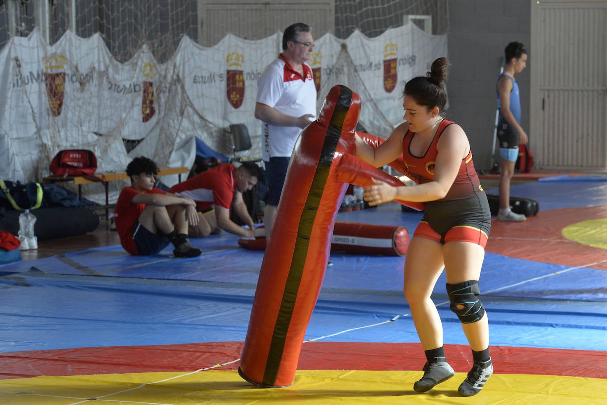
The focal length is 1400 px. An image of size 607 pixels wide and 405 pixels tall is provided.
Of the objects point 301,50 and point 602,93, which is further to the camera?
point 602,93

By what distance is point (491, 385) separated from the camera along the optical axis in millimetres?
4945

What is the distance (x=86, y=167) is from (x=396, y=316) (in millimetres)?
8887

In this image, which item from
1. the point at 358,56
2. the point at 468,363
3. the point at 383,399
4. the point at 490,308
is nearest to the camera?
the point at 383,399

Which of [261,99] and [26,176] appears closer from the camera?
[261,99]

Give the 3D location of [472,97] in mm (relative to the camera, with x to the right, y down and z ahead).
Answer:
(2991, -1849, 24766)

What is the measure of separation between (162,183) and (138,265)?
7548 millimetres

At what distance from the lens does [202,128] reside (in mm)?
19266

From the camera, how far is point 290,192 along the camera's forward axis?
492 centimetres

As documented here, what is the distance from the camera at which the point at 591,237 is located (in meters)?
11.4

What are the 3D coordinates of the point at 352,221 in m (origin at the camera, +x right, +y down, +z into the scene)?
(0.49, 0.19, 13.87)

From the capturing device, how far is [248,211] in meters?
14.7

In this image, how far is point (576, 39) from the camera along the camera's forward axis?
24031 millimetres

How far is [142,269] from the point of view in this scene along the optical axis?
9.95m

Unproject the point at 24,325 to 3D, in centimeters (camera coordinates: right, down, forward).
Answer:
(-141, 62, 707)

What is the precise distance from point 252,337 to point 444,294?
293cm

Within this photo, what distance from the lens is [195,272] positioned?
958 cm

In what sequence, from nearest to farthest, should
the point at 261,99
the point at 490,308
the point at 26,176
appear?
the point at 490,308
the point at 261,99
the point at 26,176

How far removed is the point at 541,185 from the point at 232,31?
626cm

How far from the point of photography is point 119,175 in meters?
16.0

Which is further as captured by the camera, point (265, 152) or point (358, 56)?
point (358, 56)

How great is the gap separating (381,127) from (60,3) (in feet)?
17.8

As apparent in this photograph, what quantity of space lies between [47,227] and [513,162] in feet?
14.3
